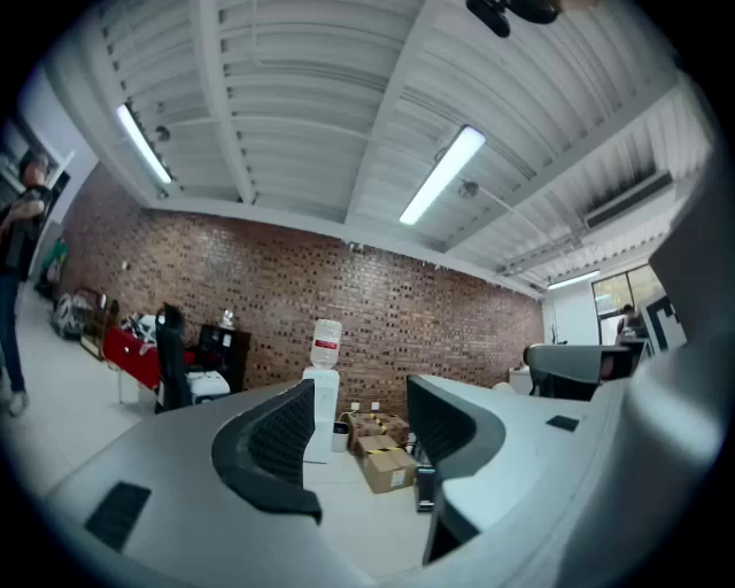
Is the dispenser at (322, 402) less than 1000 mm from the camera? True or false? False
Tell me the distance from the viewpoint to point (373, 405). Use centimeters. 189.2 cm or so.
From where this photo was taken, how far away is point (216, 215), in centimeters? It's about 191.3 cm away.
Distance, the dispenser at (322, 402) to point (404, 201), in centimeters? Looks like 242.5 cm.
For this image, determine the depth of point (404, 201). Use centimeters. Close to 209.5 cm.
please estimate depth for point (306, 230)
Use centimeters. Somewhere near 221.9 cm.
